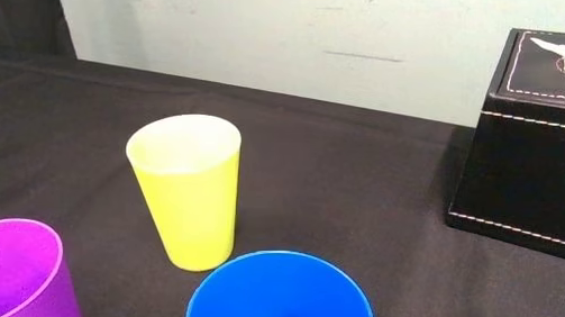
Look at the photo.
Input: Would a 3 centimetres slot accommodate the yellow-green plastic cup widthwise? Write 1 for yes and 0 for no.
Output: 0
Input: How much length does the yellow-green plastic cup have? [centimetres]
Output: 9.5 centimetres end to end.
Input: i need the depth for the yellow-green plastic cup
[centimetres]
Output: Somewhere near 23.3 centimetres.
